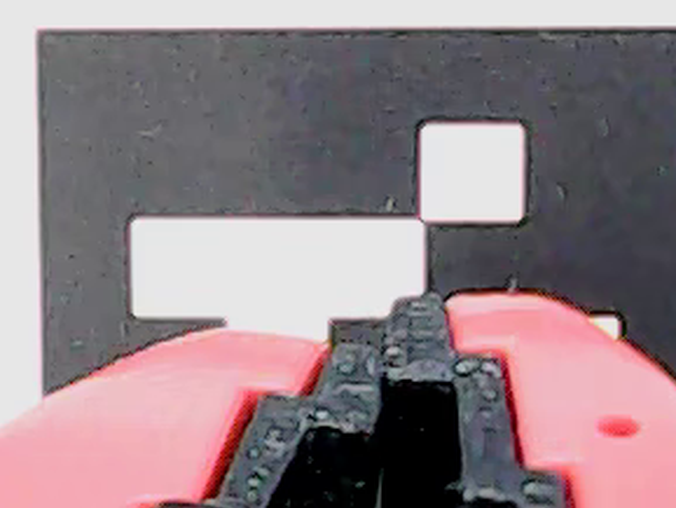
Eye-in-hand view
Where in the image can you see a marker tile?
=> column 380, row 115
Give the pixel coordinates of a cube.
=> I can't find the cube in this picture.
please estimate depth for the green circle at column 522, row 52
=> I can't spot any green circle.
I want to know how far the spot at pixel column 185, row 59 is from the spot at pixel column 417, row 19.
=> My estimate is 2.3cm.
